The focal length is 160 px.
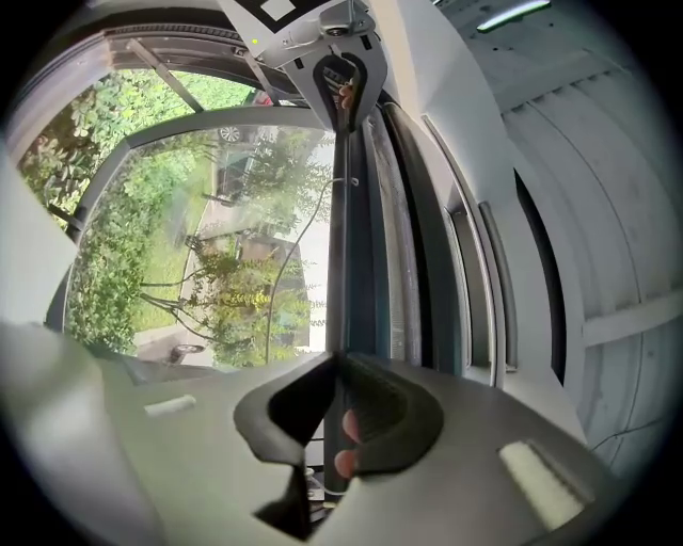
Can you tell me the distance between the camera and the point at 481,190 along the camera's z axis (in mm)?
531

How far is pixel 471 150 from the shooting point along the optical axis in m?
0.373

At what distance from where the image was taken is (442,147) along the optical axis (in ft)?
0.877
